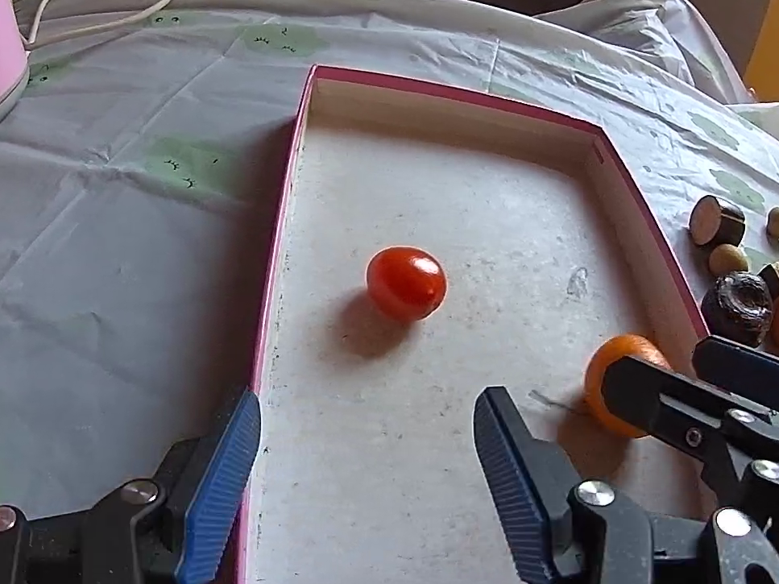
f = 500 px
Question: The orange at x=625, y=340 stays where it is. Does the small red tomato at x=406, y=281 need to be moved left or right to reach it?
Answer: right

Question: Is the small red tomato at x=406, y=281 too wide for a 5.1 centimetres grip? (Y/N)
Answer: N

